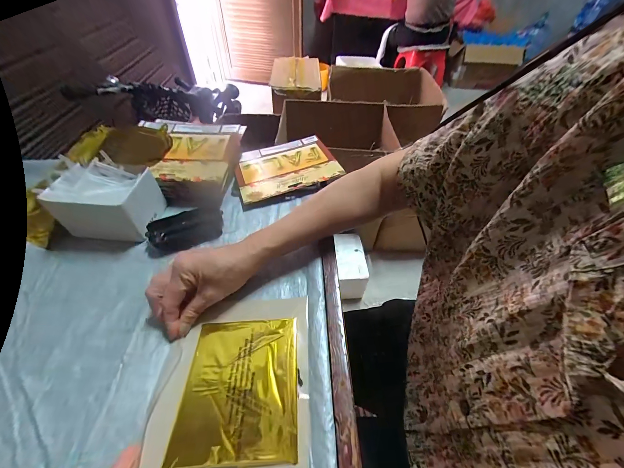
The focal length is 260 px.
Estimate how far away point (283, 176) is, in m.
0.51
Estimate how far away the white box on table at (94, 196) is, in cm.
40.1
